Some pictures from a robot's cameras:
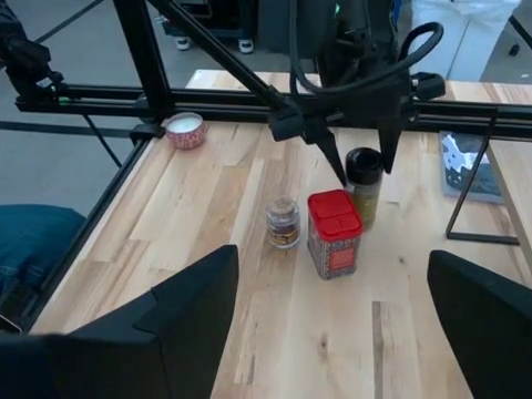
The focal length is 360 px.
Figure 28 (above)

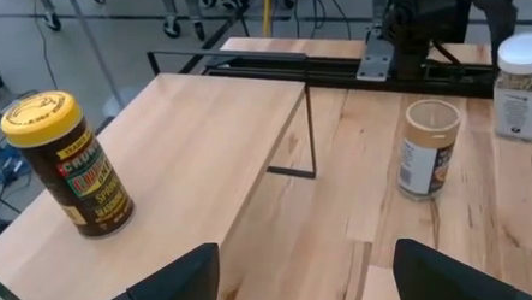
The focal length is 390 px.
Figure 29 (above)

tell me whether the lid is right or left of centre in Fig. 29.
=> right
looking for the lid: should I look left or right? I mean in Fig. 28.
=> right
